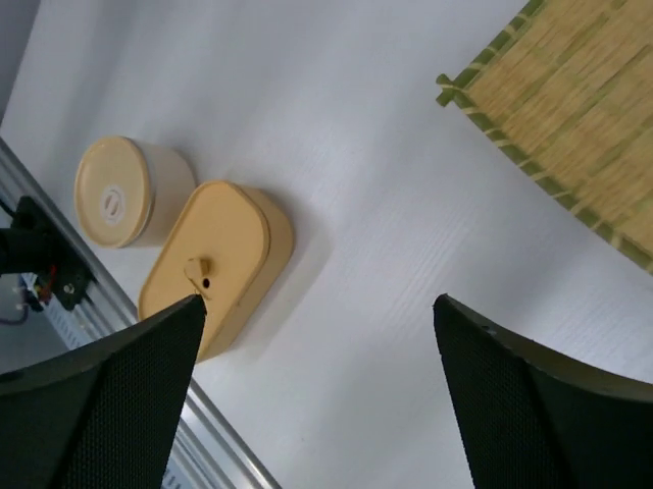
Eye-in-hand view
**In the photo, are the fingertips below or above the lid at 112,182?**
below

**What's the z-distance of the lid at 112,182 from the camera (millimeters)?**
401 mm

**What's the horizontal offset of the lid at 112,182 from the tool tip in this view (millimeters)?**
211 mm left

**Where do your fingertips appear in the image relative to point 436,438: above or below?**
above

